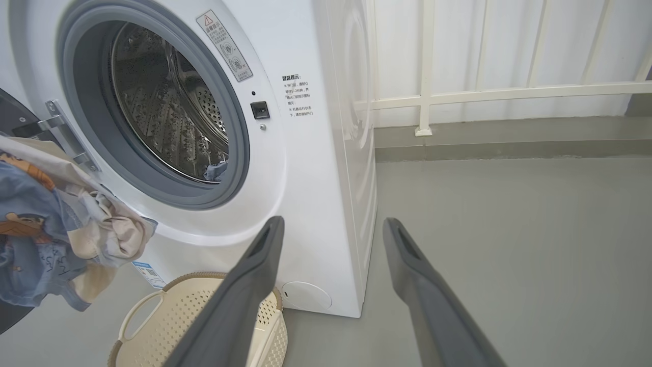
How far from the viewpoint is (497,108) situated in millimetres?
982

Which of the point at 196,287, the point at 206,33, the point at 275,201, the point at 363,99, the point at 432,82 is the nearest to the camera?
the point at 206,33

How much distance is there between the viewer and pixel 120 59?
0.44 m

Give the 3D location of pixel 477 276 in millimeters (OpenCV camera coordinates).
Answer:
(344, 216, 557)

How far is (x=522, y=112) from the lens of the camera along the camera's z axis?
968mm

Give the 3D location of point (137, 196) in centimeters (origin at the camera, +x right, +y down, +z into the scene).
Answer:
(-37.4, 3.0, 48.4)

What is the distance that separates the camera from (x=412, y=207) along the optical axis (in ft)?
2.58

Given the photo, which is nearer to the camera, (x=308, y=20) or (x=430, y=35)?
(x=308, y=20)

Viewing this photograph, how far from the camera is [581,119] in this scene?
926 mm

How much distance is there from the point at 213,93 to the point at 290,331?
0.49m

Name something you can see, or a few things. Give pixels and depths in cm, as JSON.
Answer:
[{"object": "white railing", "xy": [458, 95], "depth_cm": 91.4}]

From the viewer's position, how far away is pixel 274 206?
38.7cm

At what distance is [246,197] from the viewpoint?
41.4cm

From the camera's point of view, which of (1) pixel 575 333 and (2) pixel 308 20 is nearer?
(2) pixel 308 20

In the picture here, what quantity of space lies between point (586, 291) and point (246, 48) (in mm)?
756

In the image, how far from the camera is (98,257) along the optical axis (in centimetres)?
26.0

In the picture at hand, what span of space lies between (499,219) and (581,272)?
0.20 m

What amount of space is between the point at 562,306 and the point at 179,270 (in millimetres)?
817
